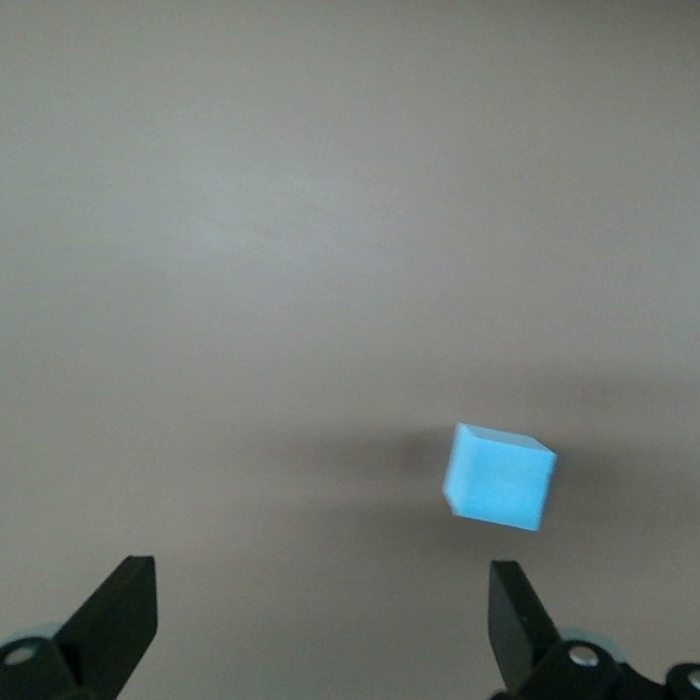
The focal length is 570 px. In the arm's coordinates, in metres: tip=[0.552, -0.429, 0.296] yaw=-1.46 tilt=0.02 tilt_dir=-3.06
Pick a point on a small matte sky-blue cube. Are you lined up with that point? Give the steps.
Small matte sky-blue cube: pixel (499, 473)
Going straight down, the gripper lands at: (348, 392)
Gap right in the image ~ 0.106 m
Gap up in the image ~ -0.045 m
Image right, in the arm's axes = (cos(yaw), sin(yaw)) = (cos(-1.46), sin(-1.46)) = (0.111, -0.994)
Image up, in the arm's axes = (-sin(yaw), cos(yaw)) = (0.994, 0.111)
Move = gap right * image right + gap up * image up = 0.106 * (0.111, -0.994) + (-0.045) * (0.994, 0.111) = (-0.033, -0.110) m
Target = tip + move = (0.552, -0.429) + (-0.033, -0.110) = (0.519, -0.539) m
Distance to move = sqrt((-0.033)**2 + (-0.110)**2) = 0.115 m
Lined up (within 0.02 m)? 0.115 >= 0.02, so no
